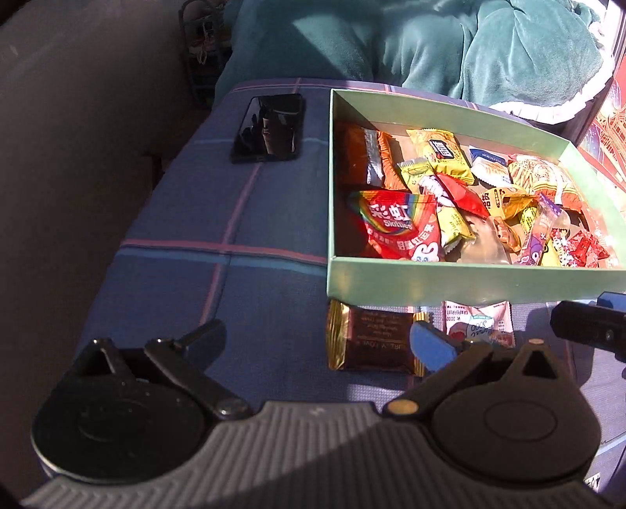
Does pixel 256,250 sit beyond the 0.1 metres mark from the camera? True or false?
true
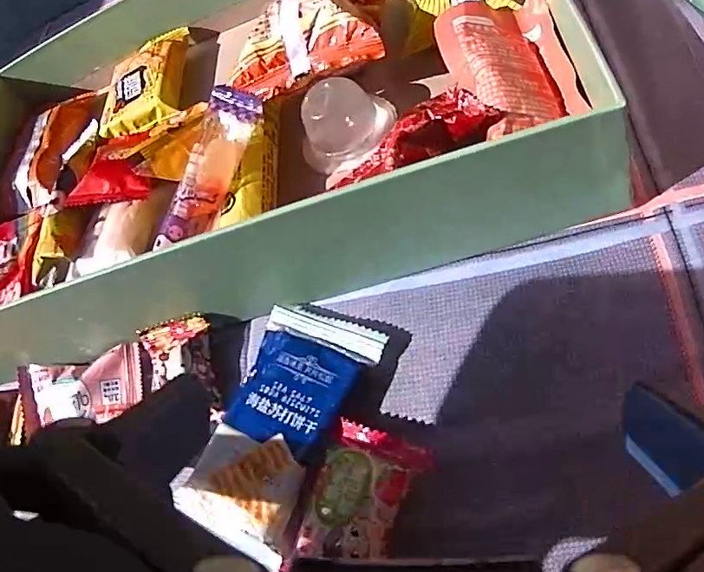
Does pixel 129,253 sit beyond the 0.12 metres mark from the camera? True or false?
true
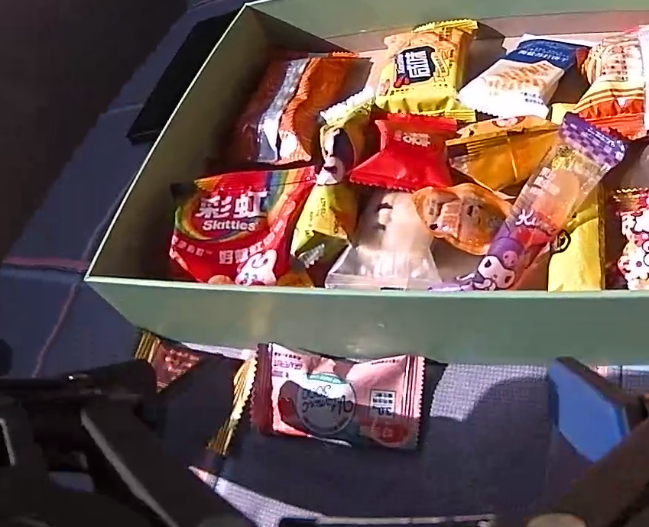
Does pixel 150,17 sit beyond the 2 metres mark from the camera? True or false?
false
